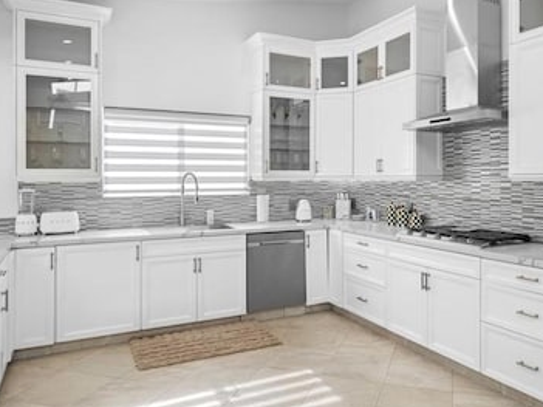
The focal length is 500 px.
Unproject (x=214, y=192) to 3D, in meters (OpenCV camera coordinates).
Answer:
(-0.55, -0.11, 4.97)

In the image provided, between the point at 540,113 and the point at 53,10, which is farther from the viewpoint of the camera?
the point at 53,10

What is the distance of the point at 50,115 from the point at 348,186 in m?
2.91

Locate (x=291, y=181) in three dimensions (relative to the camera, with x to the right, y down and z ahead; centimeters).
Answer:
(22, -23, 523)

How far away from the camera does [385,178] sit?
427 cm

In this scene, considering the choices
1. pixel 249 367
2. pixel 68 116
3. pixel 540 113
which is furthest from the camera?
pixel 68 116

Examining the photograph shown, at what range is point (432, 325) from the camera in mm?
3464

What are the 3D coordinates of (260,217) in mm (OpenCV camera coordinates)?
(-94, 132, 5005)

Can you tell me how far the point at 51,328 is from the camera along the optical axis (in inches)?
154

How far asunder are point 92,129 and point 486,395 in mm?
3554

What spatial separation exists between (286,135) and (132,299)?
2055 mm

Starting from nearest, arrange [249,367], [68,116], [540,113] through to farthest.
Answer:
[540,113] → [249,367] → [68,116]

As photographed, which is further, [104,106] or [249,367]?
[104,106]

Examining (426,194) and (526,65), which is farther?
(426,194)

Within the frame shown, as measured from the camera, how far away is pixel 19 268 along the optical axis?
382 centimetres

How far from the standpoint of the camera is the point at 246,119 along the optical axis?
16.4 feet

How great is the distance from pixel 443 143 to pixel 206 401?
267cm

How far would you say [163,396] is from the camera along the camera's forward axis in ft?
10.4

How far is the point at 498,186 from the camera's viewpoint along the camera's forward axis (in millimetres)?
3523

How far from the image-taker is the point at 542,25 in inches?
112

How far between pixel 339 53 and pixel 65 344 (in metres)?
3.47

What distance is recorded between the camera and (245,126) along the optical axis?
5.03 meters

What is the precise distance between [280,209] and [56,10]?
2694mm
